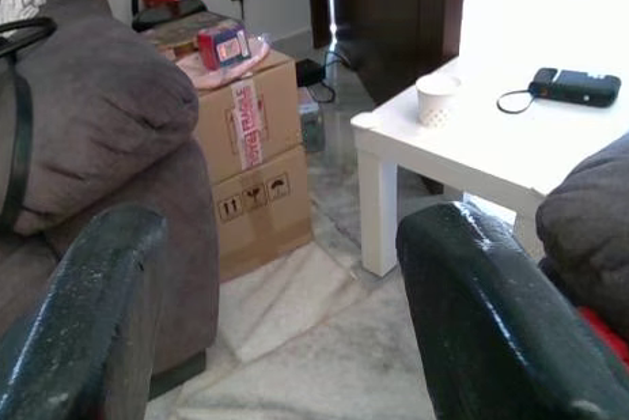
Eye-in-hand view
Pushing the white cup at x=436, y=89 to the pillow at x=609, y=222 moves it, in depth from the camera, closer
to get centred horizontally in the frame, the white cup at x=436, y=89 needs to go left.
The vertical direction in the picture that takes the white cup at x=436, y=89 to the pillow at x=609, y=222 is down.
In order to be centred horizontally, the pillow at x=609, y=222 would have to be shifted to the left.
